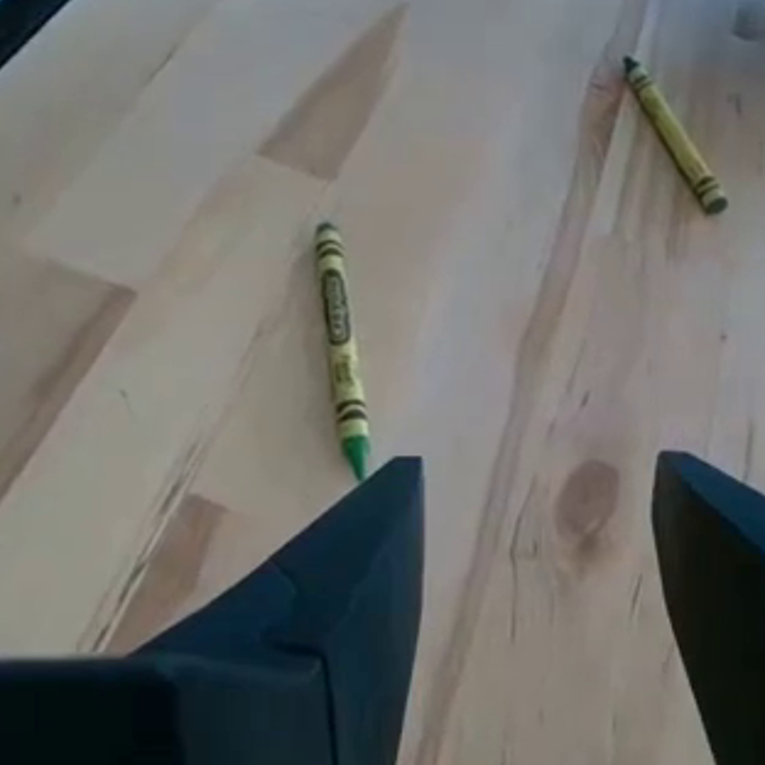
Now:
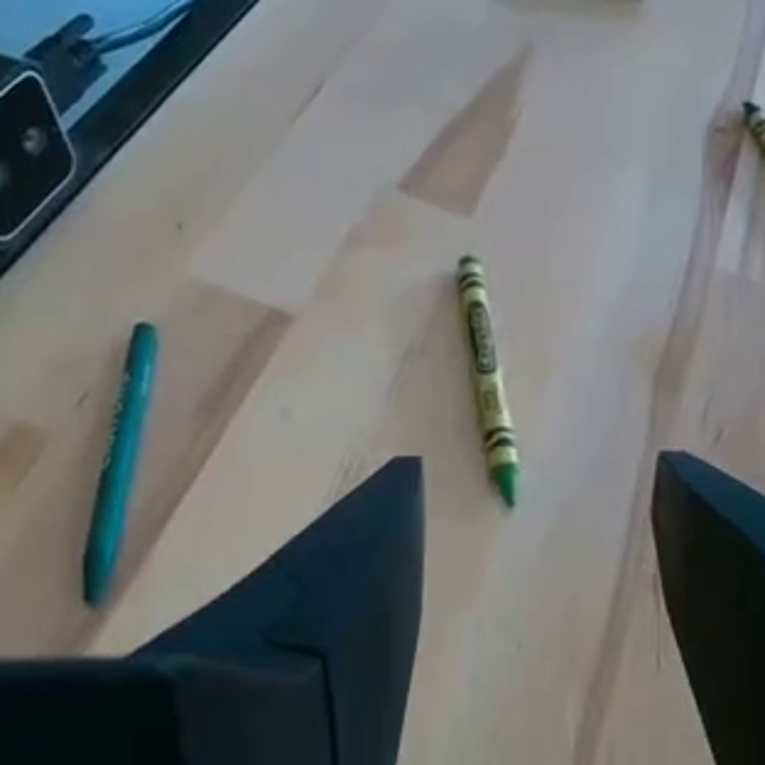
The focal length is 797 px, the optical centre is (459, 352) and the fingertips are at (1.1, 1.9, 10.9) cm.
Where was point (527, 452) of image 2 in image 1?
[379, 423]
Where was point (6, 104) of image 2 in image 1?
out of view
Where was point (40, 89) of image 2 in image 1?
out of view
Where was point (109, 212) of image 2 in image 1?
out of view
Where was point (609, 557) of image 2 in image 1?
[466, 526]
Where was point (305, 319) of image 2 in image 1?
[149, 295]
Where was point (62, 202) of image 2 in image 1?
out of view
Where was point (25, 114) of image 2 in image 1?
out of view
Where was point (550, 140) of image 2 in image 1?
[421, 100]
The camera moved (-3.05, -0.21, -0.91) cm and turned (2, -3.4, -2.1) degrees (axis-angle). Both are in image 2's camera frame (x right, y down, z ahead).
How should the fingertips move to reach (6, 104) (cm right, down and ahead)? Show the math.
In image 1: out of view, so can't triangulate
Estimated depth: about 23.4 cm
Right of the camera: about -13.5 cm
Down from the camera: about -7.4 cm
From the fingertips = (right, down, depth) - fingertips = (-13.5, -7.4, 23.4) - (1.1, 1.9, 10.9) = (-14.6, -9.3, 12.5) cm
Would closing now pinch that exact spot? no
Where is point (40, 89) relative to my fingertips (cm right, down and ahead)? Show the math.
In image 1: out of view, so can't triangulate
Estimated depth: about 24.4 cm
Right of the camera: about -13.0 cm
Down from the camera: about -8.1 cm
From the fingertips = (right, down, depth) - fingertips = (-13.0, -8.1, 24.4) - (1.1, 1.9, 10.9) = (-14.1, -10.0, 13.5) cm
Would closing now pinch that exact spot? no
